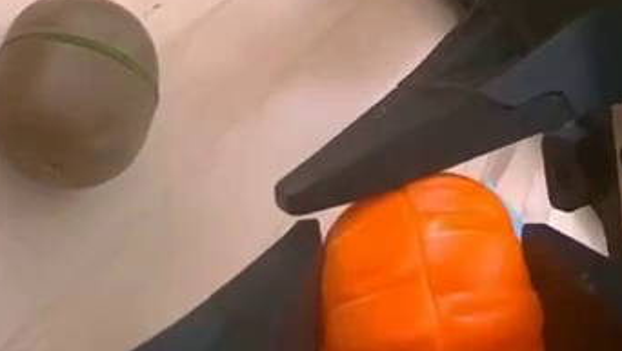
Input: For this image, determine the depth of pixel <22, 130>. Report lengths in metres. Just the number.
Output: 0.18
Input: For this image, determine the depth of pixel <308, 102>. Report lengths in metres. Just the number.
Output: 0.30
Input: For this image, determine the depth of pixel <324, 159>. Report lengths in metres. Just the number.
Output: 0.11
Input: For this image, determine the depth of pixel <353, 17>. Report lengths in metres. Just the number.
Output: 0.34
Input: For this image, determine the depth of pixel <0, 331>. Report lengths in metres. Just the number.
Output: 0.19
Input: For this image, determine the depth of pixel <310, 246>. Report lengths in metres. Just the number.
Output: 0.10
